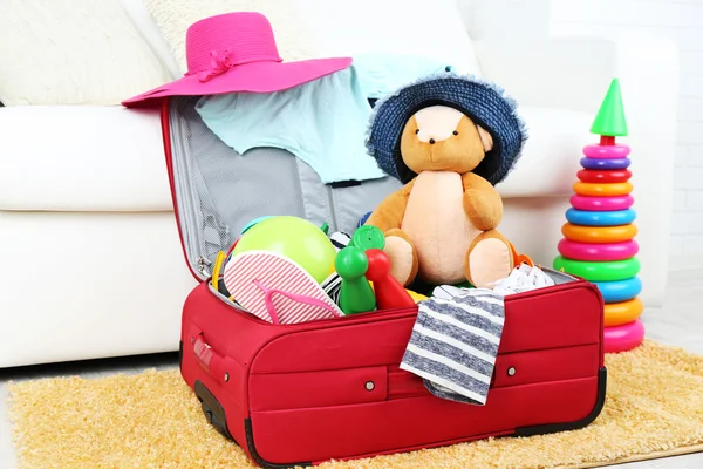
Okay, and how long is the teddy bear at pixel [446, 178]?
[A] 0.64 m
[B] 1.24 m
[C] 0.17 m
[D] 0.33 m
[D] 0.33 m
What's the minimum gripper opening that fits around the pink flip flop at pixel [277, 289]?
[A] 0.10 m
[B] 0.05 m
[A] 0.10 m
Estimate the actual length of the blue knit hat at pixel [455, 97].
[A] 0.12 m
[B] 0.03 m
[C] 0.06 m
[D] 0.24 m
[D] 0.24 m
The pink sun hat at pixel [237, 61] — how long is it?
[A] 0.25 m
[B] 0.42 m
[B] 0.42 m
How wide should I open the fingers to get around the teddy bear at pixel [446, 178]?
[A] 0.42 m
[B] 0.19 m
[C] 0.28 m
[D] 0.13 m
[B] 0.19 m
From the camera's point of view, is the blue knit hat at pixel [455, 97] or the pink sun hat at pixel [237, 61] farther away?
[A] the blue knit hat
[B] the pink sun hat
[B] the pink sun hat
